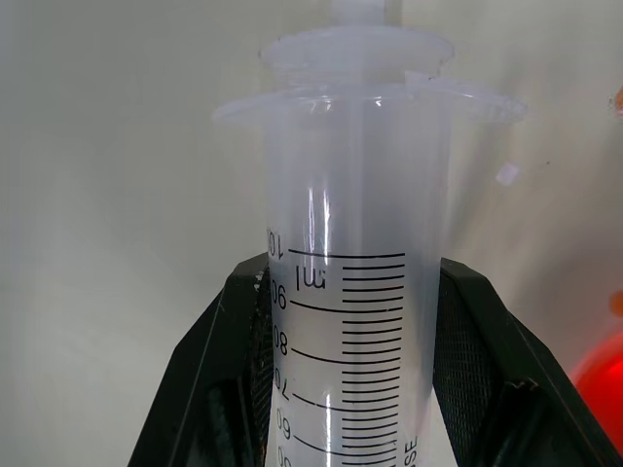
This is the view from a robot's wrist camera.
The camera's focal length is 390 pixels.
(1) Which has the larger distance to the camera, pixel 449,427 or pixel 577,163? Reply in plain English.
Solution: Pixel 577,163.
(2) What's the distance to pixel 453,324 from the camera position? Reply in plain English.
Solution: Maybe 3.1 inches.
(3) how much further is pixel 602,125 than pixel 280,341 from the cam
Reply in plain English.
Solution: It's 1.2 inches deeper.
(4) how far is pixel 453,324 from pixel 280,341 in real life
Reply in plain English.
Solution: I get 1.4 inches.
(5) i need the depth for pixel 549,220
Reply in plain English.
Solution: Around 4.7 inches.
